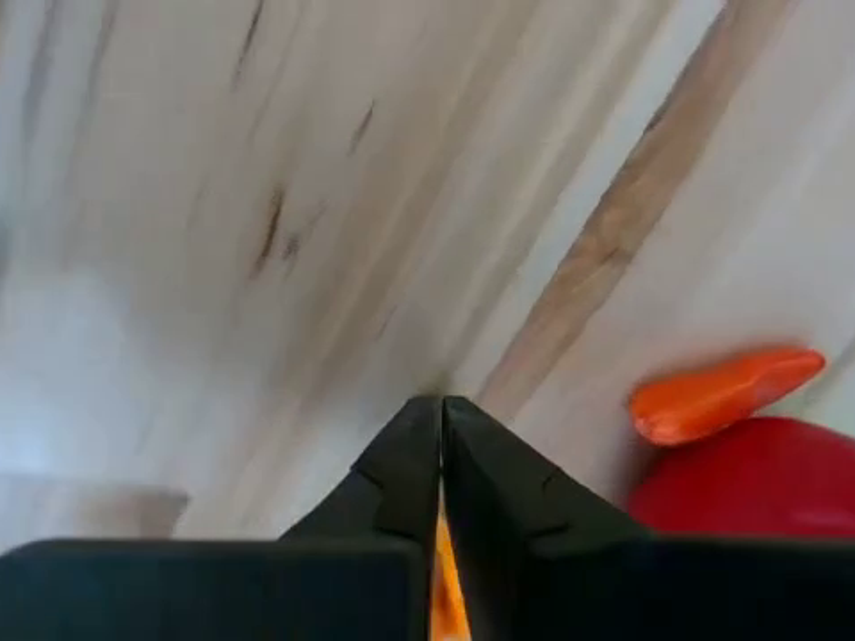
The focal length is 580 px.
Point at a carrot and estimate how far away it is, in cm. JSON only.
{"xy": [684, 406], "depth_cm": 12.3}
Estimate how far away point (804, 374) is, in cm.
13.6
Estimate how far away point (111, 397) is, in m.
0.086
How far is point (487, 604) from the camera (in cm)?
7.4
